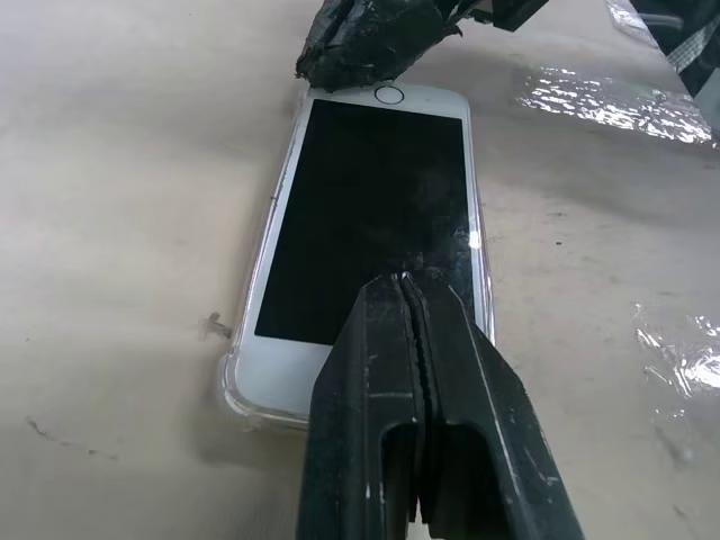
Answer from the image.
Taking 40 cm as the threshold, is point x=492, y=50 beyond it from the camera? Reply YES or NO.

NO

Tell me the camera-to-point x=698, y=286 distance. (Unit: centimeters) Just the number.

13.2

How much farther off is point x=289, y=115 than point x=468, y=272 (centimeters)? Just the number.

3.4

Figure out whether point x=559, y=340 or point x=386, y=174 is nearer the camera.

point x=559, y=340

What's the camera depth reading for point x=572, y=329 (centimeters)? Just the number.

11.6

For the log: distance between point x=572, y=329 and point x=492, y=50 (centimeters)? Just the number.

14.9

